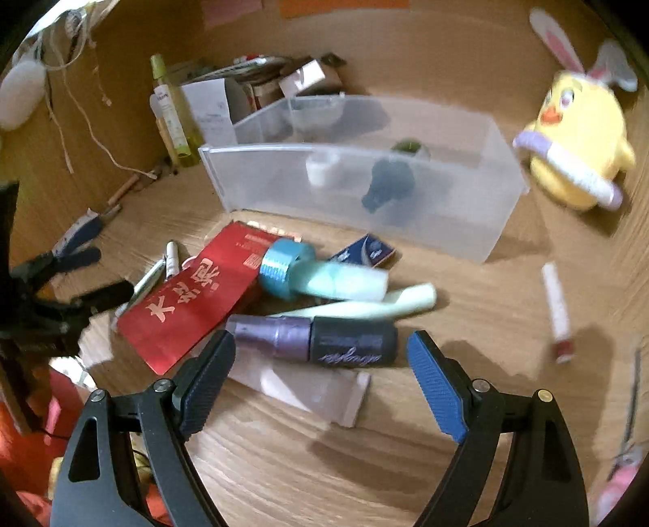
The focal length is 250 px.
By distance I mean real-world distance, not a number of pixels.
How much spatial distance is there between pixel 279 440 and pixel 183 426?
0.252ft

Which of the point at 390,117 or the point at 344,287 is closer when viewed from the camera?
the point at 344,287

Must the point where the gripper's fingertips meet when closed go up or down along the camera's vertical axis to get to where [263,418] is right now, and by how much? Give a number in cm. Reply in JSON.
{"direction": "down", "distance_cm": 4.8}

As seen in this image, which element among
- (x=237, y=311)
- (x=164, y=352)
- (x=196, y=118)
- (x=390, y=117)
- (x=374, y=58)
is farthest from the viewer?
(x=196, y=118)

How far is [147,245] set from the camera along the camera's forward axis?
243mm

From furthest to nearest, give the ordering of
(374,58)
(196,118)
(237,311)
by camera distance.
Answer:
(196,118)
(374,58)
(237,311)

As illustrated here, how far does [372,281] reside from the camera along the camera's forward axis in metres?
0.14

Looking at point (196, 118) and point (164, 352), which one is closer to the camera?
point (164, 352)

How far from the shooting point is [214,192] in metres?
0.29

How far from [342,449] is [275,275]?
0.346 feet

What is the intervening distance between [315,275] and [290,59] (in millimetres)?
401

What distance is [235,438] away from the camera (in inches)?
4.49

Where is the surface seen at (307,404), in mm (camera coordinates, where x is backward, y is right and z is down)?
(-120, -6, 72)

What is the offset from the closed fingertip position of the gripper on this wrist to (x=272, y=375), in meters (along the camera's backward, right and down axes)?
(-0.001, -0.027, 0.023)

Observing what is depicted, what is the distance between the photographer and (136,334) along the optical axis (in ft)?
0.36

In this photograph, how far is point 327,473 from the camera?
98mm

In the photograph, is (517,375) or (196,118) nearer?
(517,375)

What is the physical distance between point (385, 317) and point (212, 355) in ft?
0.32

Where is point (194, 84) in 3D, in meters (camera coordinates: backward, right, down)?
(-0.262, -0.187, -0.276)

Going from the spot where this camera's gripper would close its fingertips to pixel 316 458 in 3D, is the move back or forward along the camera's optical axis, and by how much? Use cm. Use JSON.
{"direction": "back", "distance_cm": 2.5}

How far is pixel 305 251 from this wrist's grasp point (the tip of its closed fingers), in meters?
0.06

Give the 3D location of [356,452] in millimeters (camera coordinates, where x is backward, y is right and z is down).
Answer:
(-104, 19, 95)

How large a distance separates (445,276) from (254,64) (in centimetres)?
36.6

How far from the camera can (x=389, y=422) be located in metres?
0.11

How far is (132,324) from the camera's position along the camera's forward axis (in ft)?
0.37

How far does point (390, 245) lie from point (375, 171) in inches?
2.48

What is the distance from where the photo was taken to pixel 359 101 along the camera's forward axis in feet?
0.80
